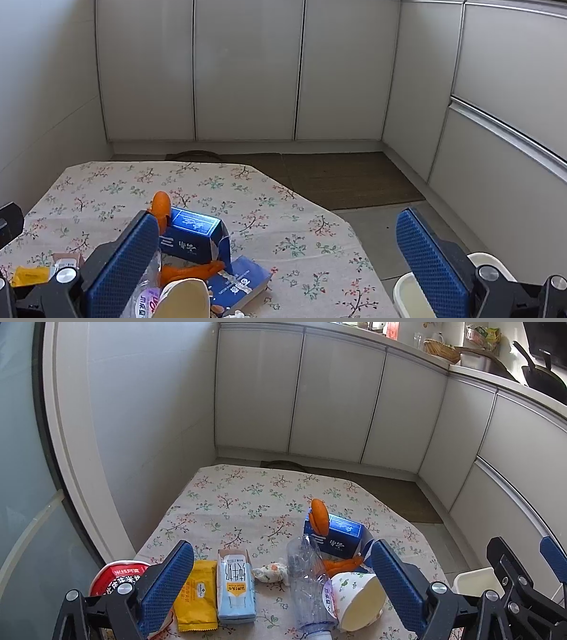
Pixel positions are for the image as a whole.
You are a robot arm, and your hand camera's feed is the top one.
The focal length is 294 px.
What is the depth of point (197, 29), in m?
0.976
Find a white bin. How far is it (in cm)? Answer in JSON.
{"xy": [420, 316], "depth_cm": 38.6}
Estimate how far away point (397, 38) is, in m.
1.078
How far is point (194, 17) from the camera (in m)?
0.957
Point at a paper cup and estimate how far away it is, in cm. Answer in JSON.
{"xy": [181, 316], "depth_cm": 22.1}
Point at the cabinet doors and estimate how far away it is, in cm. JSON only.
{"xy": [245, 64], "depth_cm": 105.0}
